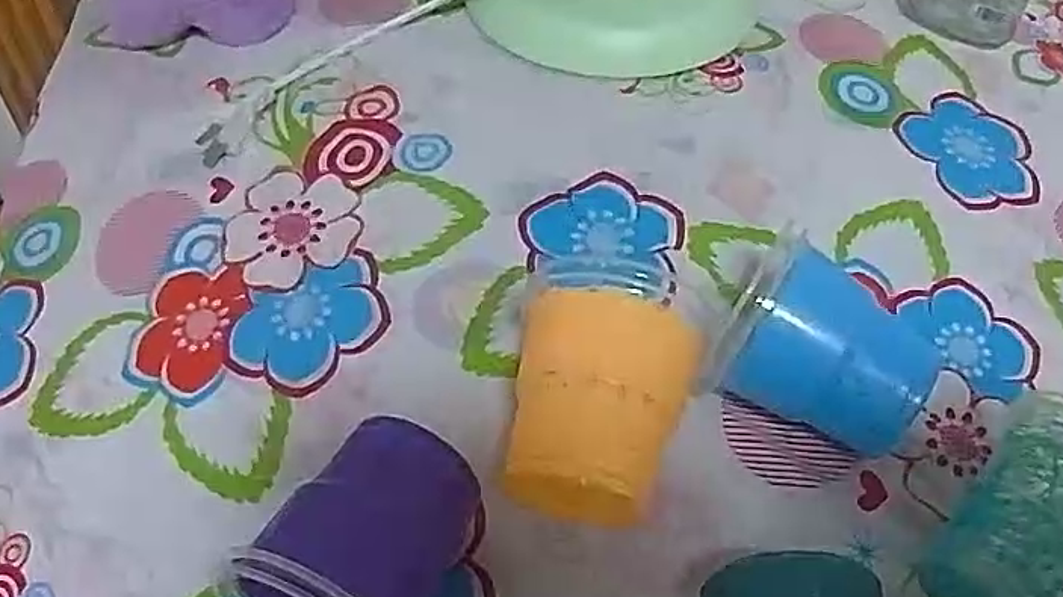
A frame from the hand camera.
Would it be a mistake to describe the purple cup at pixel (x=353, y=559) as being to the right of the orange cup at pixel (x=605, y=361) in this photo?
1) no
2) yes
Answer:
2)
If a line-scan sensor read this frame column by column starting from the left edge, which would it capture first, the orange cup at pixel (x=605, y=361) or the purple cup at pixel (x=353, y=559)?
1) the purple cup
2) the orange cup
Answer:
1)
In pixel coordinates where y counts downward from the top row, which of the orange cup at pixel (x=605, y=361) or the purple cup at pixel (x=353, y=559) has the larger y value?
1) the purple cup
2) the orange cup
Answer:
1)
